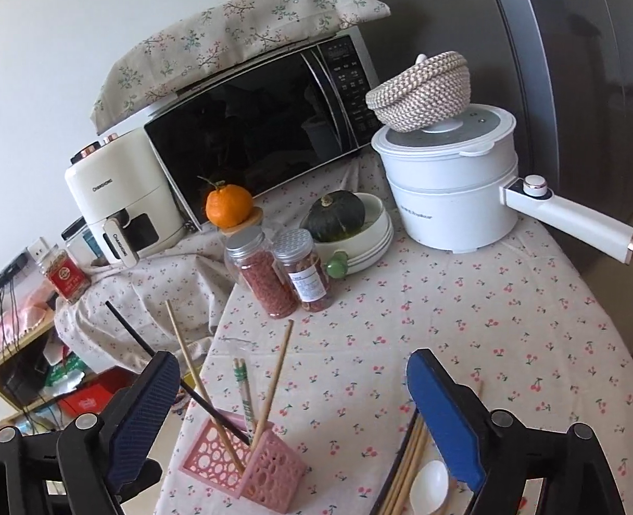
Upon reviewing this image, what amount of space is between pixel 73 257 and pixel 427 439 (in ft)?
2.877

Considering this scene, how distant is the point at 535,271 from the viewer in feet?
1.253

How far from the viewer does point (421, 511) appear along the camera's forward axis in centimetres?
21.4

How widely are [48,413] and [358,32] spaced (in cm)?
167.2

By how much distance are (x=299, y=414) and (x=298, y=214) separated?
0.453 m

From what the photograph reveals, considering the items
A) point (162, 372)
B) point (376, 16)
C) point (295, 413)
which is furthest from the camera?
point (376, 16)

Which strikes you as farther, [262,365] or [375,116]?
[375,116]

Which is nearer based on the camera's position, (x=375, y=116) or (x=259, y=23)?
(x=259, y=23)

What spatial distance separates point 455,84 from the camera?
368 millimetres

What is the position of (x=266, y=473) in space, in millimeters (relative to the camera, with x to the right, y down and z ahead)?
(-41, 190, 235)

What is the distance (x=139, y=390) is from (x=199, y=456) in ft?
0.767

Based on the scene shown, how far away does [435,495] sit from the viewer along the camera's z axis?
21.8 cm

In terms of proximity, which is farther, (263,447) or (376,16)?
(376,16)

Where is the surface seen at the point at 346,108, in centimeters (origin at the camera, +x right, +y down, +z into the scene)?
(6.4, -30.0, 59.7)

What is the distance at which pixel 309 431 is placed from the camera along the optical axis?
0.332 m

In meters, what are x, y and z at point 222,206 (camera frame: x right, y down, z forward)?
(-0.154, -0.085, 0.510)

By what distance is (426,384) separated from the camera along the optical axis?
3.86 inches

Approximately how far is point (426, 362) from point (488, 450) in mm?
42

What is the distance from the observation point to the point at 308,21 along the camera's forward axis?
47.6cm

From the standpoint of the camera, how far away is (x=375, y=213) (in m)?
0.535

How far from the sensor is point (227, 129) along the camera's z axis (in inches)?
21.95

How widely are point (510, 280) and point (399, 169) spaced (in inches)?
8.78

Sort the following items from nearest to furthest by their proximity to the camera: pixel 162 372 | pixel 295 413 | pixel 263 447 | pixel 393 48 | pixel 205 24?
pixel 162 372 → pixel 263 447 → pixel 295 413 → pixel 205 24 → pixel 393 48
